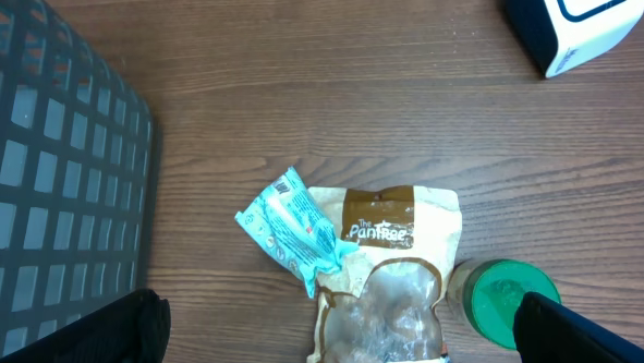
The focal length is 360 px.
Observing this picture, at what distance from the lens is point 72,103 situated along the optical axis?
25.5 cm

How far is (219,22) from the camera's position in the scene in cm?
43.6

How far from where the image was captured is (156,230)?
390mm

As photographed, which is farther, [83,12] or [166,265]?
[83,12]

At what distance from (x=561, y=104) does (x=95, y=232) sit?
45.4 cm

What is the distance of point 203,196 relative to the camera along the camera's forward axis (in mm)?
392

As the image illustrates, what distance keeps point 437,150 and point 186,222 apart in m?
0.28

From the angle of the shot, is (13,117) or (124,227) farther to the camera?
(124,227)

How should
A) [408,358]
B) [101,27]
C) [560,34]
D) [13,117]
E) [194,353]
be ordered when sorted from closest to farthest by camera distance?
[13,117] → [408,358] → [560,34] → [194,353] → [101,27]

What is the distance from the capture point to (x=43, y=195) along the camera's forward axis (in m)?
0.23

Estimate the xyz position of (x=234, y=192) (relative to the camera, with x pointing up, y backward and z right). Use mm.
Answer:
(-12, -388, -95)

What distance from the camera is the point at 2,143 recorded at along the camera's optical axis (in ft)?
0.66

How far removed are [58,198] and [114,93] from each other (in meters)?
0.11

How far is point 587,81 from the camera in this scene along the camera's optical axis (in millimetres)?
366

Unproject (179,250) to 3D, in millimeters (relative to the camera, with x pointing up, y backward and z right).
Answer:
(-74, -383, -153)

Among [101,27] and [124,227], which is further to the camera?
[101,27]

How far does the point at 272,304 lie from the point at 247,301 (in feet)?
0.09

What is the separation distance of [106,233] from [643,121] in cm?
51.9

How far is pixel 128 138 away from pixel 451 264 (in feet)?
1.05

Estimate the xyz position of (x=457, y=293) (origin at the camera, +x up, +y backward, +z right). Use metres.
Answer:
(-0.098, -0.302, 0.118)

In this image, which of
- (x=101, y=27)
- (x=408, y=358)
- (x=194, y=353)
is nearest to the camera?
(x=408, y=358)

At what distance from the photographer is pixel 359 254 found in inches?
13.11

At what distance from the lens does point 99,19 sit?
458 millimetres
